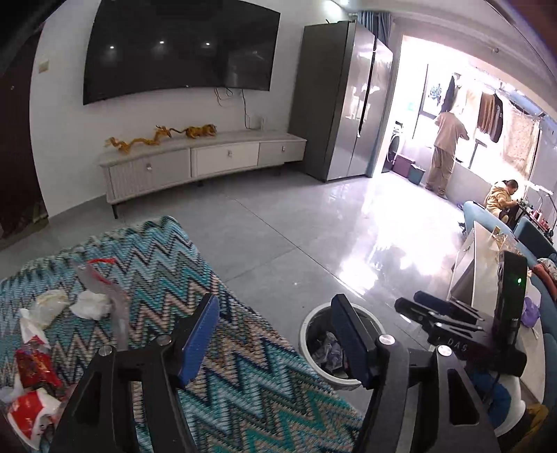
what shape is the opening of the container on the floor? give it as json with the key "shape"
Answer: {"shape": "round"}
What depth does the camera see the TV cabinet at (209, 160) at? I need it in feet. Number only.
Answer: 4.7
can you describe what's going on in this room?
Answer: it's a bright room with a glossy tiled floor, a big dark screen on the wall, and a zigzag-patterned surface with some crumpled cloths on it. a black robot arm sits on the right, and dark gripper fingers poke in from the bottom. in the back, two people are near a bright area with clothes hanging up.
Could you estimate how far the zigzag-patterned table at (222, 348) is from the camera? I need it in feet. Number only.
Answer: 0.8
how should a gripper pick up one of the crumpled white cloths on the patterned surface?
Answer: pinch a raised fold from above and lift slowly so it doesn't drag the items next to it along.
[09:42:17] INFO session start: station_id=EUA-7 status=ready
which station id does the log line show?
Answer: EUA-7
